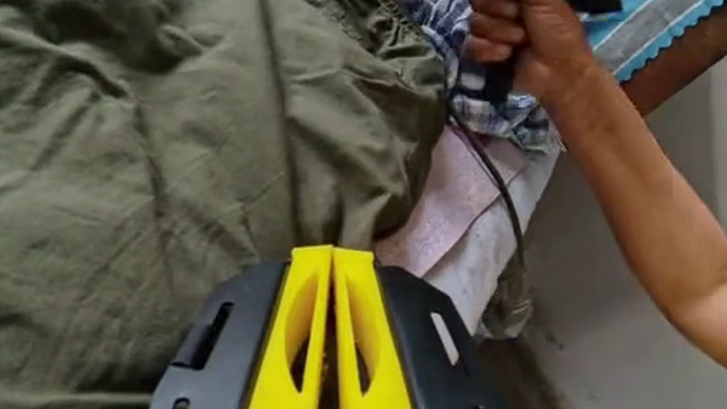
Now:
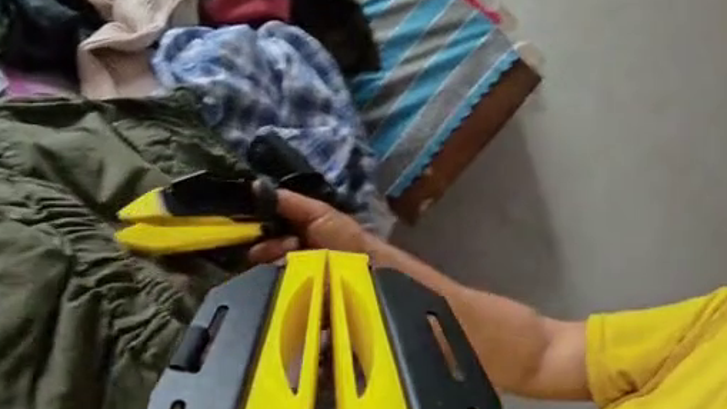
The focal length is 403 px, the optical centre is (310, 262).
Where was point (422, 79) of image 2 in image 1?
out of view
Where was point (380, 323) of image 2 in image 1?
moved
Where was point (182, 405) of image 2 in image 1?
on the gripper
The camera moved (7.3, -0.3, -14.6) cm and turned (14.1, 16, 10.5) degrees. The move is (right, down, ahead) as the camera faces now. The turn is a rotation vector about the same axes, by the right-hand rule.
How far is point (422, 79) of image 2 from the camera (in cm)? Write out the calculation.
In image 1: out of view, so can't triangulate
Estimated depth ≈ 107.0 cm
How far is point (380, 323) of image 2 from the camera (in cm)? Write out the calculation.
In image 1: it moved, so can't triangulate
Estimated depth ≈ 9.8 cm
